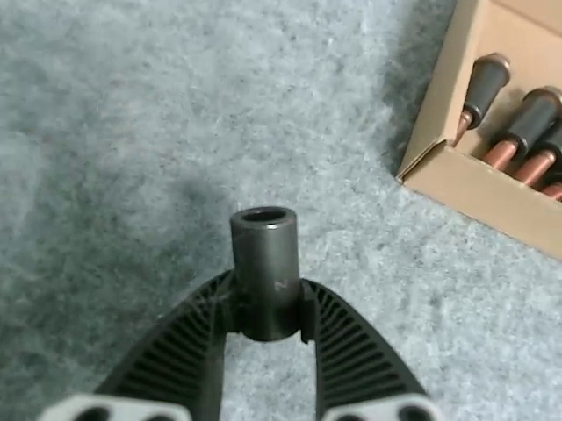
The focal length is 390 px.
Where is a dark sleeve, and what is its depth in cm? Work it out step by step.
Pixel: (263, 254)
Edges: (263, 206), (269, 340)
Size in the image = √((269 - 263)² + (340 - 206)²) = 134 px
Actual size ≈ 3.8 cm
Depth = focal length × actual size / size in the image = 390 × 3.8 / 134 = 11.1 cm
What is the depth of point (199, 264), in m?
0.15
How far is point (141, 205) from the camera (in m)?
0.16
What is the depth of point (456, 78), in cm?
16.8
